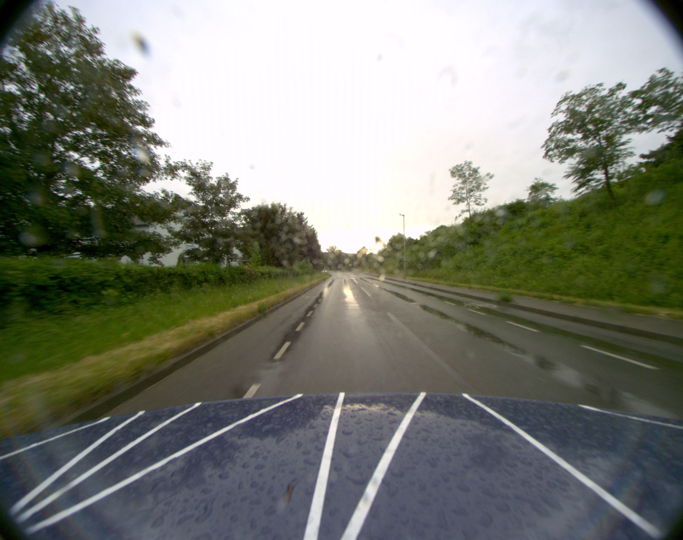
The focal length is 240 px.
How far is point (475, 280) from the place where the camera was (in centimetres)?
1603

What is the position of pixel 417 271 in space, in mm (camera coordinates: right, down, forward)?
(9279, -145, 29817)

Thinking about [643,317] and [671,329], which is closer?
[671,329]

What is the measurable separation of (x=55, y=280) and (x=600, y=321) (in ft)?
45.1

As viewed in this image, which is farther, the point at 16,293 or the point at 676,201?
the point at 676,201

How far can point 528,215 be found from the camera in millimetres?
22256

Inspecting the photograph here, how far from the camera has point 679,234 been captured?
8444mm

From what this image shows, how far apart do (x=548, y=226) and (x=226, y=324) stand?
2112 cm

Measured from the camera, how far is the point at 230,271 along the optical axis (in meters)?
15.8

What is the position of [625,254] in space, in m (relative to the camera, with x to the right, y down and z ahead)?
(10.52, -0.67, 8.93)

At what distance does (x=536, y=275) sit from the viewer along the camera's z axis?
12038mm

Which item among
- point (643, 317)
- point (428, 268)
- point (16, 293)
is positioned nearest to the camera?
point (16, 293)

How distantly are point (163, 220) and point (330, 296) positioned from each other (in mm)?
9271

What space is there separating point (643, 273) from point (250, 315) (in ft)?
41.9

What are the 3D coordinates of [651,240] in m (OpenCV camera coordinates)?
(11.45, -1.18, 8.91)

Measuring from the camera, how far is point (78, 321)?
20.7ft

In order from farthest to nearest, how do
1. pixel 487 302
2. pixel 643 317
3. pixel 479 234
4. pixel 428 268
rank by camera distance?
1. pixel 428 268
2. pixel 479 234
3. pixel 487 302
4. pixel 643 317

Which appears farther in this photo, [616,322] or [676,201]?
[676,201]

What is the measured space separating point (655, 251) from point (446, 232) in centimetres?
2338

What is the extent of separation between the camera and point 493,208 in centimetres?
2618

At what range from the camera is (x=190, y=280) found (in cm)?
1158

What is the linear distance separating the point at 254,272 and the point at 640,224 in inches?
849

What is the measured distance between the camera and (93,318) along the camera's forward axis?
6.39 meters
